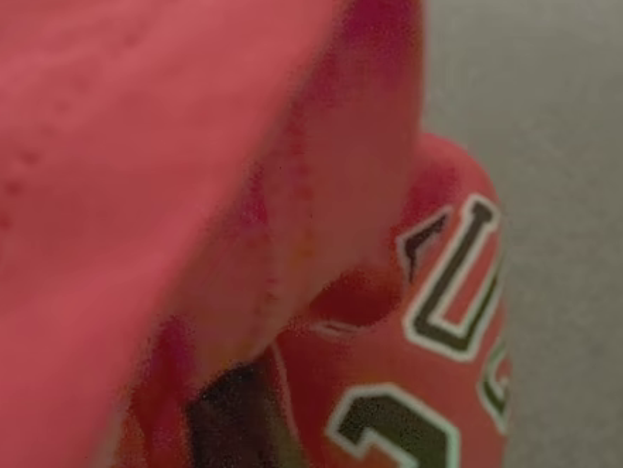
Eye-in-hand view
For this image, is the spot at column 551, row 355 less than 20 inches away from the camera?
yep
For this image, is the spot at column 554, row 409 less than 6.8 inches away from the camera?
nope
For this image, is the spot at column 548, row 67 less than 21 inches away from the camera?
yep
